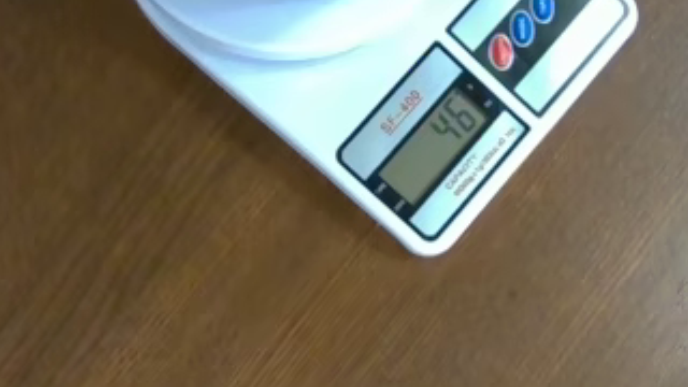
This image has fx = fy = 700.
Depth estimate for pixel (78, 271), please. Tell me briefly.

The camera is 12.0 in from pixel (78, 271).

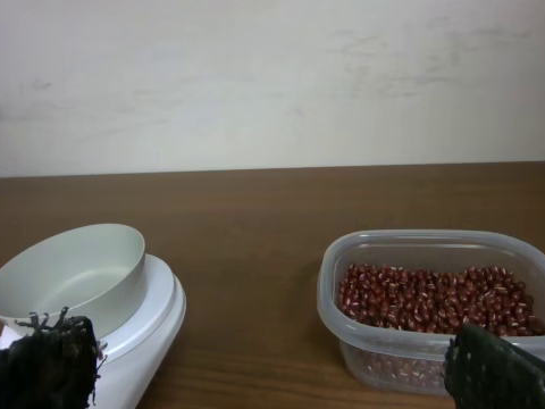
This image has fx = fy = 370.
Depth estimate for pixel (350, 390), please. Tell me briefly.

The camera is 10.5 in from pixel (350, 390).

